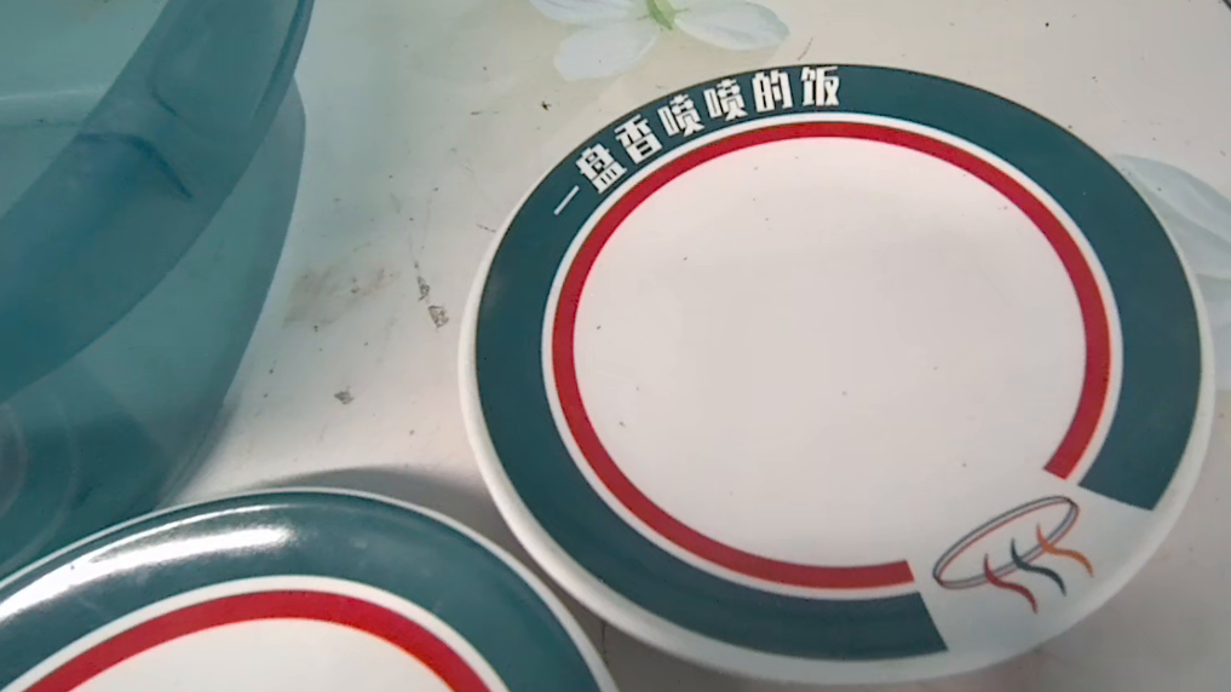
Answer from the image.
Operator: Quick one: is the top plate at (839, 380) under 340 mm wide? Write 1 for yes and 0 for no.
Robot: 1
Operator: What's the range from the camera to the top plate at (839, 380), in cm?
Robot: 21.4
